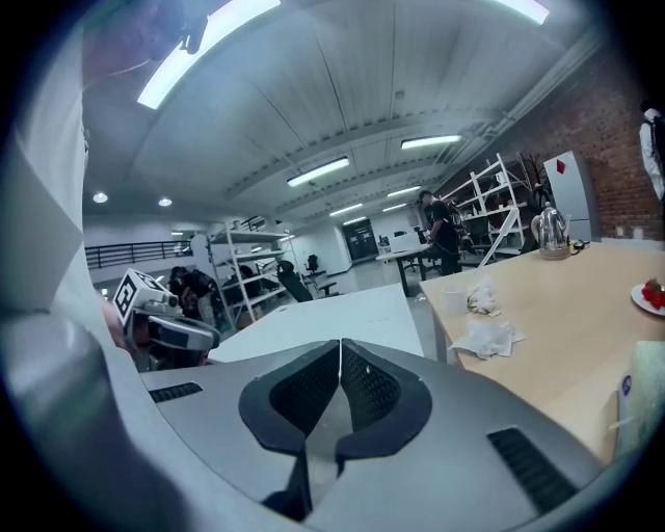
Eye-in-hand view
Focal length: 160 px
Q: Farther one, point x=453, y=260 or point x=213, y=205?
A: point x=213, y=205
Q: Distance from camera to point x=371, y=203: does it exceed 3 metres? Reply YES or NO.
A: YES.
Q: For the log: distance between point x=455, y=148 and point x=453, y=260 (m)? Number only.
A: 2.97
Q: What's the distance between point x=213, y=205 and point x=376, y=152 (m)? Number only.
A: 3.87
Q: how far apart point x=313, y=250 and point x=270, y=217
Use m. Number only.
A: 1.77
